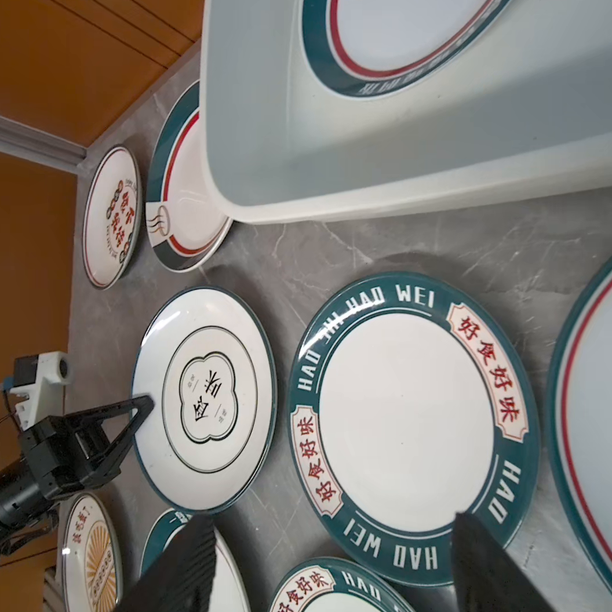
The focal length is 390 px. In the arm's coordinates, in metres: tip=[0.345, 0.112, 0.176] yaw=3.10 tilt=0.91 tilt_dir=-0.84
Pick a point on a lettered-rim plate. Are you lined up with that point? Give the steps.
Lettered-rim plate: pixel (323, 575)
Going straight down, the gripper lands at: (515, 442)
Offset right in the picture ≈ -0.138 m
Offset up in the picture ≈ -0.103 m
Picture right, in the arm's axes = (cos(yaw), sin(yaw)) = (cos(3.10), sin(3.10)) = (-0.999, 0.042)
Picture up, in the arm's axes = (-sin(yaw), cos(yaw)) = (-0.042, -0.999)
Move = offset right · picture right + offset up · picture up = -0.138 · (-0.999, 0.042) + (-0.103) · (-0.042, -0.999) = (0.142, 0.097) m
New position = tip + move = (0.345, 0.112) + (0.142, 0.097) = (0.487, 0.209) m
Length of the move = √(0.142² + 0.097²) = 0.172 m
Lined up (within 0.02 m)? 0.172 ≥ 0.02, so no
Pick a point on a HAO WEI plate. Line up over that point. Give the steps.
HAO WEI plate: pixel (411, 411)
Going straight down, the gripper lands at: (515, 442)
Offset right in the picture ≈ -0.065 m
Offset up in the picture ≈ 0.009 m
Picture right, in the arm's axes = (cos(yaw), sin(yaw)) = (cos(3.10), sin(3.10)) = (-0.999, 0.042)
Picture up, in the arm's axes = (-sin(yaw), cos(yaw)) = (-0.042, -0.999)
Move = offset right · picture right + offset up · picture up = -0.065 · (-0.999, 0.042) + 0.009 · (-0.042, -0.999) = (0.065, -0.012) m
New position = tip + move = (0.345, 0.112) + (0.065, -0.012) = (0.410, 0.100) m
Length of the move = √(0.065² + (-0.012)²) = 0.066 m
Already lined up (within 0.02 m)? 0.066 ≥ 0.02, so no
